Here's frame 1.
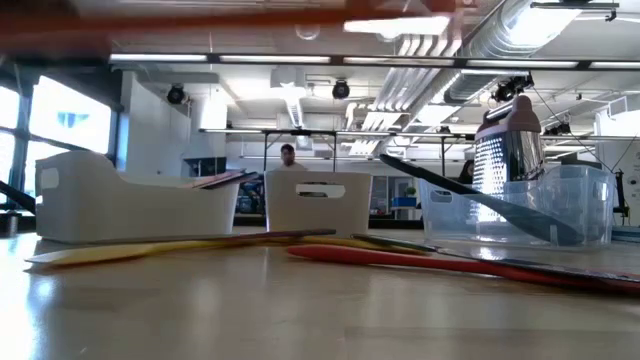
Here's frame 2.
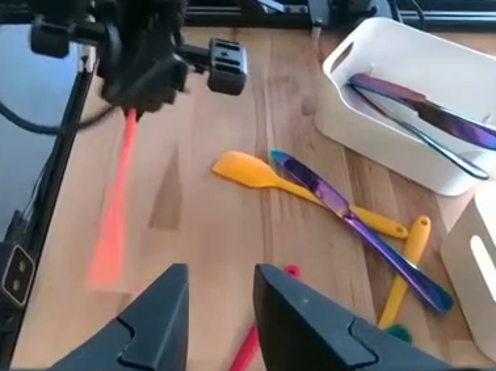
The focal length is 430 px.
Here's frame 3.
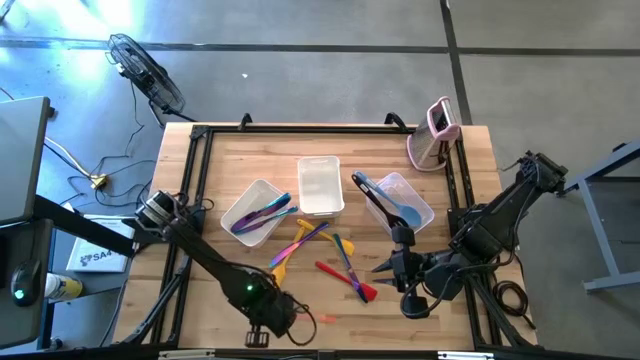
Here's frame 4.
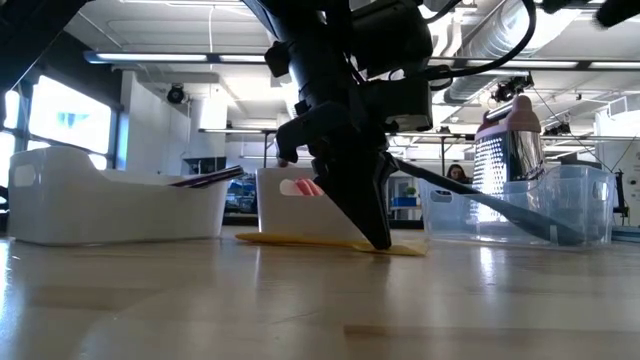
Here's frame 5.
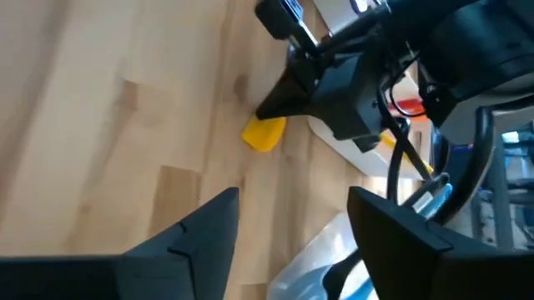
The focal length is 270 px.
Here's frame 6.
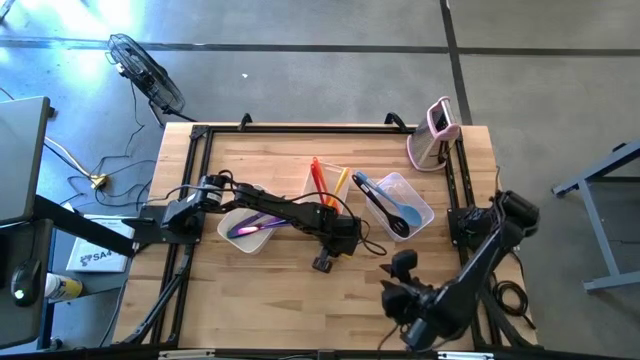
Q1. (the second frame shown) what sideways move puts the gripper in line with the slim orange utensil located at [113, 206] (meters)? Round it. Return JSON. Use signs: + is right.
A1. {"right_m": -0.09}

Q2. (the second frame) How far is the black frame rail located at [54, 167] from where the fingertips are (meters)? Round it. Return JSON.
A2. {"value_m": 0.41}

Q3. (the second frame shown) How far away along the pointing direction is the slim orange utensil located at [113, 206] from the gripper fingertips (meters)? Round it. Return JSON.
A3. {"value_m": 0.33}

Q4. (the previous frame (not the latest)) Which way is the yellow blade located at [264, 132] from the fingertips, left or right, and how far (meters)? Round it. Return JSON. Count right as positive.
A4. {"right_m": -0.02}

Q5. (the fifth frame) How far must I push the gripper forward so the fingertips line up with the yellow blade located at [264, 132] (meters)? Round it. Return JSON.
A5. {"value_m": 0.20}

